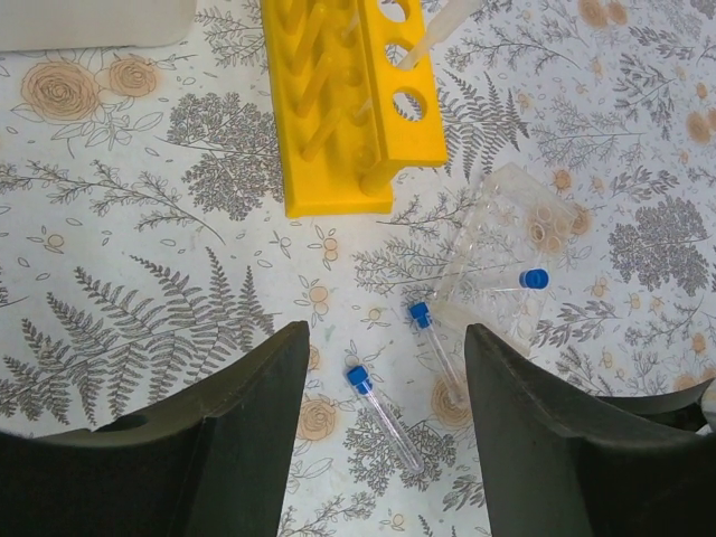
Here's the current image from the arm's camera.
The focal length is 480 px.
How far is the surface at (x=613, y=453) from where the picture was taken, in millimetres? Around 51 millimetres.
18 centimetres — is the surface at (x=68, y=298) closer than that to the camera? No.
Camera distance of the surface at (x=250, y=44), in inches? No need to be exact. Around 14 inches.
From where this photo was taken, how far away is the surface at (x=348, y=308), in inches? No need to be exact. Around 13 inches.
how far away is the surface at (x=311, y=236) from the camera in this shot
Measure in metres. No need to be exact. Around 0.34 metres.
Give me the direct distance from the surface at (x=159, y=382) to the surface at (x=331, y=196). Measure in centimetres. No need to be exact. Around 16 centimetres.
